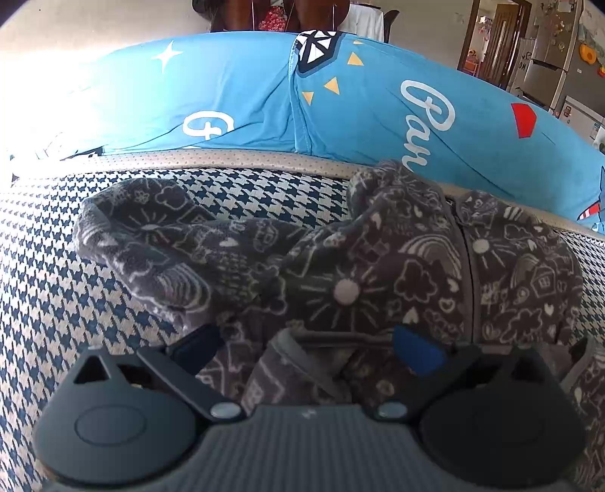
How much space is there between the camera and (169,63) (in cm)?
28.1

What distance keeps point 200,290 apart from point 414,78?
1.147 ft

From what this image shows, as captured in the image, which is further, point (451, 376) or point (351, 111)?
point (351, 111)

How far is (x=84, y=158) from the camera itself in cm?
32.2

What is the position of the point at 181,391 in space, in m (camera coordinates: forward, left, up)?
(0.064, 0.034, -0.035)

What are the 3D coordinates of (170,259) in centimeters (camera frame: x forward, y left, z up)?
(15.7, 8.4, 0.1)

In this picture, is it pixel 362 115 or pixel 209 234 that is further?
pixel 362 115

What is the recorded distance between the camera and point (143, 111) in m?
0.312

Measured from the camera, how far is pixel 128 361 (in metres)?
0.074

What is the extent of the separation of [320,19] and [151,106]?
4.481ft

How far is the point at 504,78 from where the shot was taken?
96.83 inches

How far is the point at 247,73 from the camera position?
0.965 feet

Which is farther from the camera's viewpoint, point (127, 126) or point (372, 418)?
point (127, 126)

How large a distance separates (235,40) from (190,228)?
0.276m

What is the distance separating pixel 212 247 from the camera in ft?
0.608

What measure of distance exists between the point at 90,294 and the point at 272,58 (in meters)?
0.334

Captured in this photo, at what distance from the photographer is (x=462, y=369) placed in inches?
2.84
